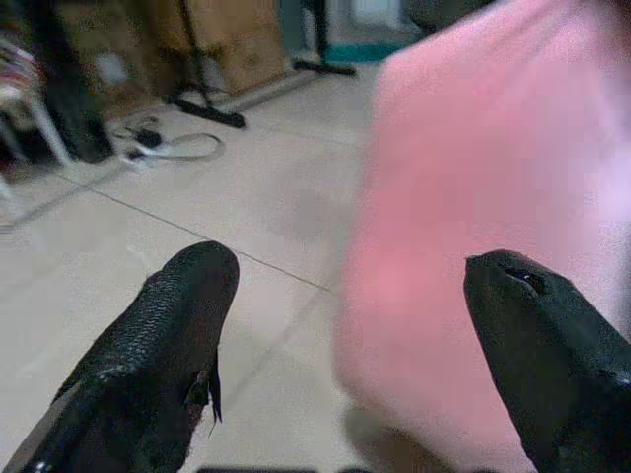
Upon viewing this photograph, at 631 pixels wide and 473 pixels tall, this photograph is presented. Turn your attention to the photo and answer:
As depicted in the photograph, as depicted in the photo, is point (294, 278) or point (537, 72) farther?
point (294, 278)

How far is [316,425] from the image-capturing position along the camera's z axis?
559mm

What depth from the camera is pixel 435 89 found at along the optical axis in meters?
0.344

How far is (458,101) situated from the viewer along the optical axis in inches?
12.82

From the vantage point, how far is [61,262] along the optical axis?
869 millimetres

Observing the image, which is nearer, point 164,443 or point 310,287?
point 164,443

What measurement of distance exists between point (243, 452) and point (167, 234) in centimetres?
54.2

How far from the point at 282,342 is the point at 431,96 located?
47.7cm

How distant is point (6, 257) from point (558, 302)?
1.107 meters

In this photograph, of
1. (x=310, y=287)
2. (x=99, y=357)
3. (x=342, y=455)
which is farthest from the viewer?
(x=310, y=287)

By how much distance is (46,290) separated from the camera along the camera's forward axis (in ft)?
2.671

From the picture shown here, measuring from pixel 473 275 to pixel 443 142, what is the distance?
0.832ft

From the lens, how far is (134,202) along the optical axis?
3.378 feet

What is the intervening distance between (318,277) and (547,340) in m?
0.733

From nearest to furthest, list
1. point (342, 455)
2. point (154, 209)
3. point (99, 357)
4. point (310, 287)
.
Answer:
1. point (99, 357)
2. point (342, 455)
3. point (310, 287)
4. point (154, 209)

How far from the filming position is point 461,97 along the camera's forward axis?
0.325 m

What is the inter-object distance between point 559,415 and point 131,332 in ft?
0.229

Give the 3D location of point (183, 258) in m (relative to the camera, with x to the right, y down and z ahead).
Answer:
(-0.029, 0.005, 0.084)

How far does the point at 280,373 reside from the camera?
63.0cm

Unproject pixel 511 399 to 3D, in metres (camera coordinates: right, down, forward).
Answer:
(0.037, 0.032, 0.079)

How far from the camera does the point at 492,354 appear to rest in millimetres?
85

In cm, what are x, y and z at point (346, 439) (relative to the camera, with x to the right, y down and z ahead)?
(3.5, 27.4, 54.0)

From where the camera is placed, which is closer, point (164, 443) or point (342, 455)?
point (164, 443)
